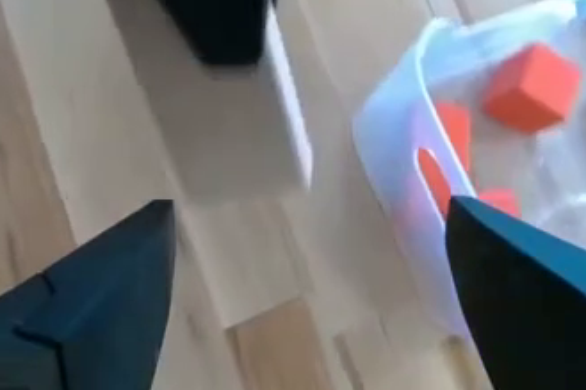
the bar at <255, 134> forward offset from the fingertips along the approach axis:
1.3 in
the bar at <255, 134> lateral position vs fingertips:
left by 0.5 in
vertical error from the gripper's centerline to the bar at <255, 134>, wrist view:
up by 0.2 in
